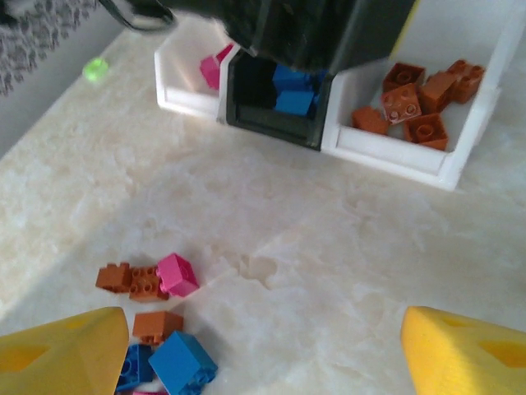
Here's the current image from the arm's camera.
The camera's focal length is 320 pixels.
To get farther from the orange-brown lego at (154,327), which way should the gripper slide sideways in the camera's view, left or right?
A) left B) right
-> B) right
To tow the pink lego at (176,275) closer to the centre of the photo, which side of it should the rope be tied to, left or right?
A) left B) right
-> B) right
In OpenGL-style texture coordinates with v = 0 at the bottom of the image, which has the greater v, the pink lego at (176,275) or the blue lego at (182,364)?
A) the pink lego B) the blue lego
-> A) the pink lego
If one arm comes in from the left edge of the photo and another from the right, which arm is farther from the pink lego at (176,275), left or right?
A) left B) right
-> B) right
